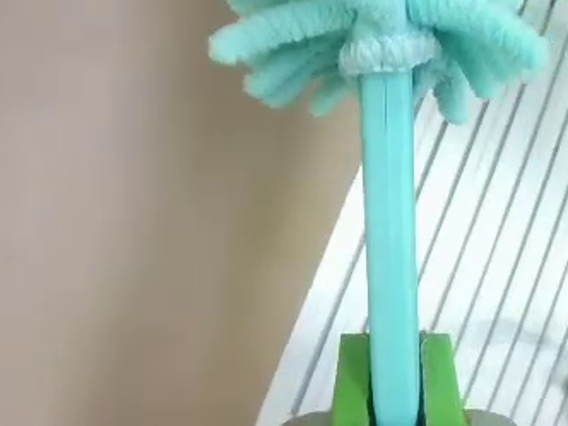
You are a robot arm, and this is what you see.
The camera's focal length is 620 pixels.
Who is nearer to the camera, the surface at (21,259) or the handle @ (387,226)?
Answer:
The handle @ (387,226) sits closer.
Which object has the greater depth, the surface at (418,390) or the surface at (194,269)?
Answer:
The surface at (194,269) lies farther out.
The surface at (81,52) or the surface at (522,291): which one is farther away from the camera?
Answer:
It would be the surface at (522,291).
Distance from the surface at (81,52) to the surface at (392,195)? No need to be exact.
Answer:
It's about 22 cm.
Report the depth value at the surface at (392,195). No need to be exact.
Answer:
The depth is 12 cm.
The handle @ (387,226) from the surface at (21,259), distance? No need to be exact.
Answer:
About 22 cm, straight-line.
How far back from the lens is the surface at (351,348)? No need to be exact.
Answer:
Looks like 14 cm.
